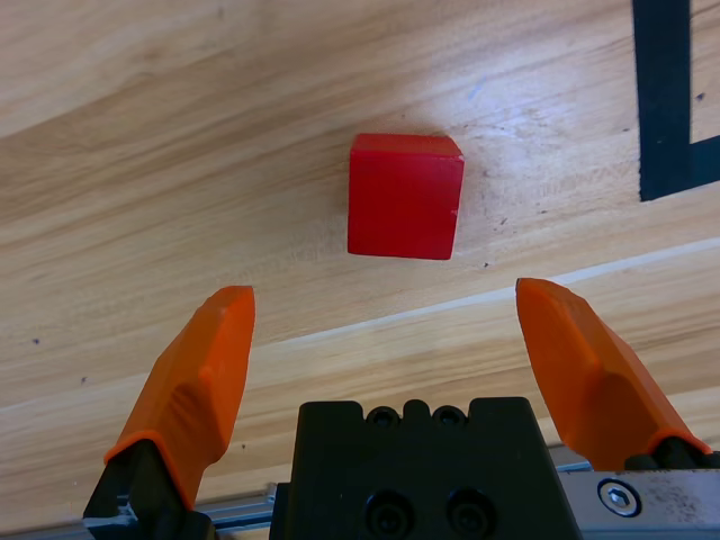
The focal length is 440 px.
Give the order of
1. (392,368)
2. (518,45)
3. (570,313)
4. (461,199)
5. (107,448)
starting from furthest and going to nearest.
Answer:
(107,448) → (392,368) → (461,199) → (518,45) → (570,313)

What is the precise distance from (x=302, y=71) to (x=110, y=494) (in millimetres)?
162

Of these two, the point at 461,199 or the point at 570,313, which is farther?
the point at 461,199

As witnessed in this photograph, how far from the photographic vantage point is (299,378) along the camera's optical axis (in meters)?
0.254

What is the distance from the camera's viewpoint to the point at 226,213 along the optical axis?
211 millimetres

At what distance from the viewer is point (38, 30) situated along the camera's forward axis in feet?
0.589

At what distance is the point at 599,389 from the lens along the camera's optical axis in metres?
0.095

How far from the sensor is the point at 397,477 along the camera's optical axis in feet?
0.221

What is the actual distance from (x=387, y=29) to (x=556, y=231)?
0.377 ft

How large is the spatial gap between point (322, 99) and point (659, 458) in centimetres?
16.5

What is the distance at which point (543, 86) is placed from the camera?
0.176 meters

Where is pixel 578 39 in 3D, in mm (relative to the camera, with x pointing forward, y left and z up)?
(168, -85, 90)

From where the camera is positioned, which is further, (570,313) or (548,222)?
(548,222)

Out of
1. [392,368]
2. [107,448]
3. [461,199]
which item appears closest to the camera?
[461,199]

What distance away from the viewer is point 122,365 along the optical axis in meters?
0.258

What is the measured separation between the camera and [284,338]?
0.793 feet

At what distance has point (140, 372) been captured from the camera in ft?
0.852

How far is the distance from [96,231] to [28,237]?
38mm

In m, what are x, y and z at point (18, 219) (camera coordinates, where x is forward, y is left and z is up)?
(0.219, 0.171, 0.027)

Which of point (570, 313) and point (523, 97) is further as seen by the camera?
point (523, 97)

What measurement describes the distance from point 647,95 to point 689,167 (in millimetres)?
38

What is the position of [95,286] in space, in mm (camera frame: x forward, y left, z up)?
(234, 141, -7)

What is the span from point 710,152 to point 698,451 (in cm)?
15.9
